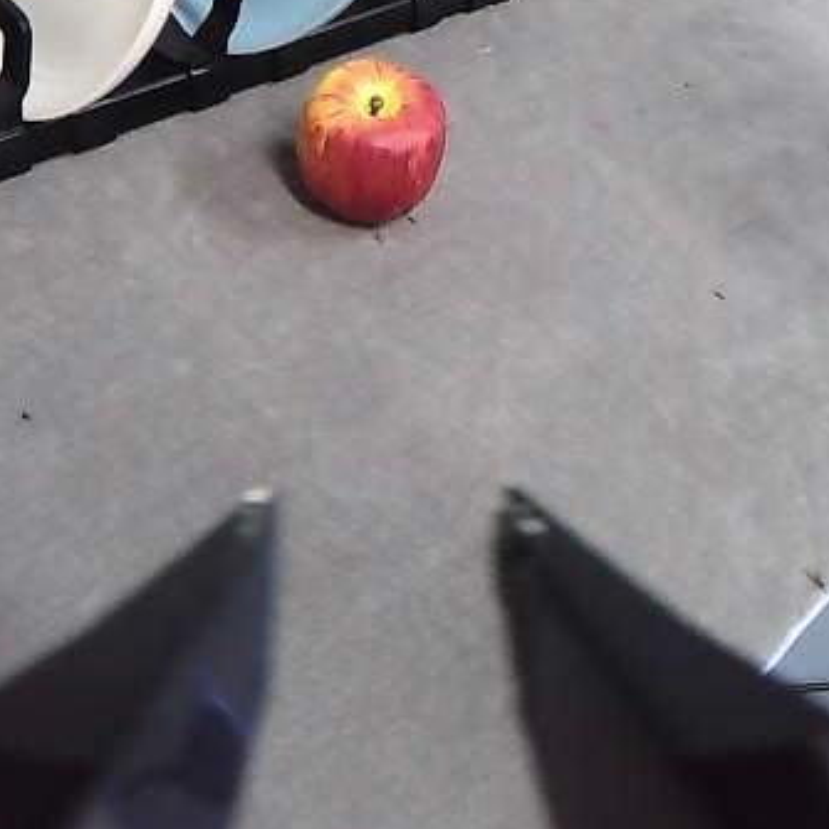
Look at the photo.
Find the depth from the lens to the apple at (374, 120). 0.512 meters
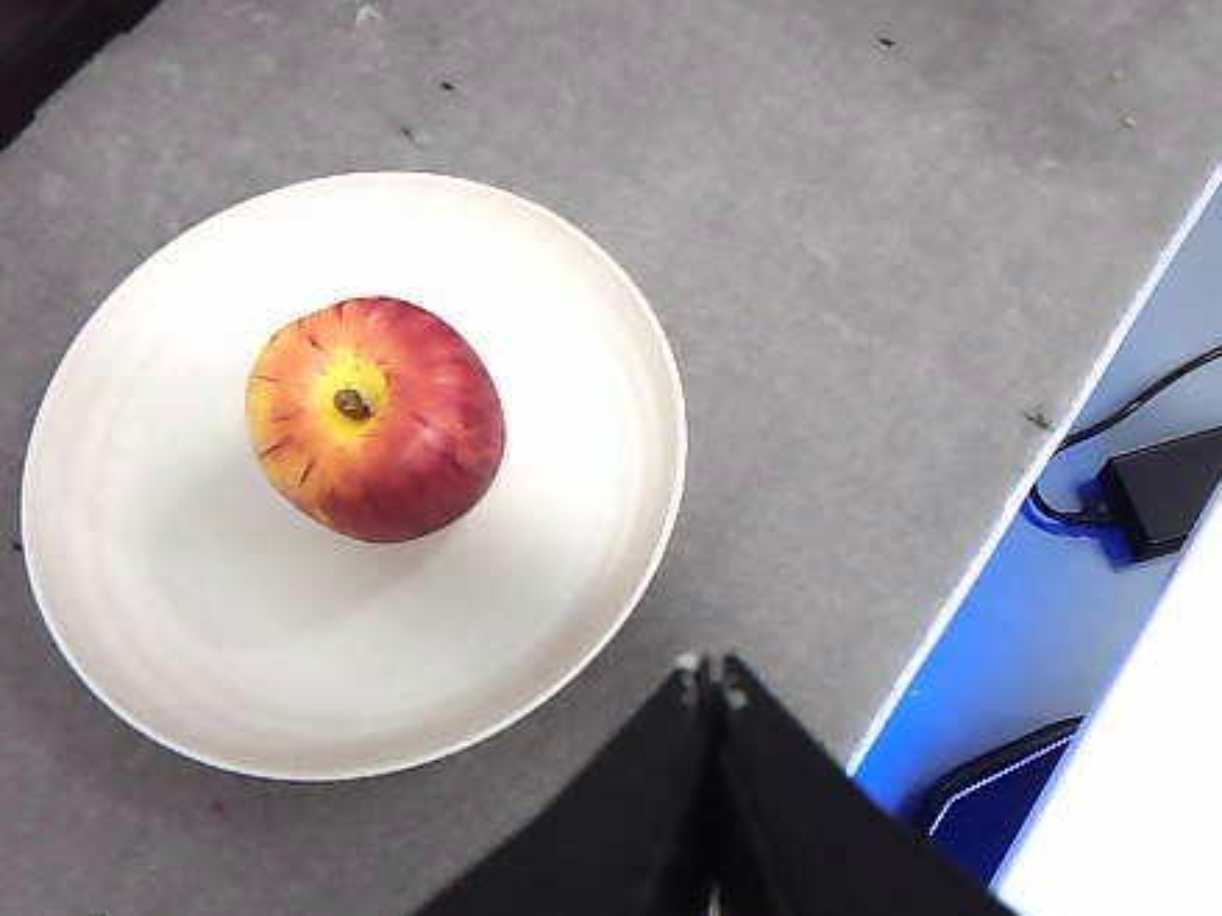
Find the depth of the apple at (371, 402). 0.345 meters
